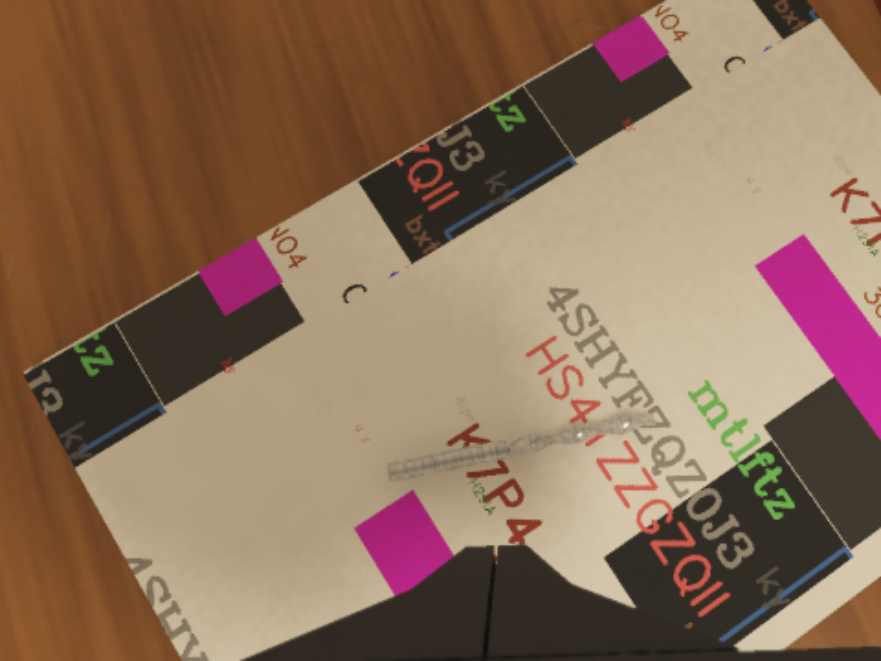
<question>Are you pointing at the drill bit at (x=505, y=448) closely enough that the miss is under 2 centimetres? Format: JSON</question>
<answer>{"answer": true}</answer>
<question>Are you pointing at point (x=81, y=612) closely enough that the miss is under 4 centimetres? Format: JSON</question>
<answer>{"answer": false}</answer>
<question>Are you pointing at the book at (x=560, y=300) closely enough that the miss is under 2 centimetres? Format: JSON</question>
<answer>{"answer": false}</answer>
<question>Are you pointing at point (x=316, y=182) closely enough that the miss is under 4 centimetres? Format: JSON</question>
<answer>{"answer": false}</answer>
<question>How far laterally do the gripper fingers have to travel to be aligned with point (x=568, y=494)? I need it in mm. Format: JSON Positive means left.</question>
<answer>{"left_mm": -16}</answer>
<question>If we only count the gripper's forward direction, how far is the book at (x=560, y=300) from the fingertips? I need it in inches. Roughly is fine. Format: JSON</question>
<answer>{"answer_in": 2}</answer>
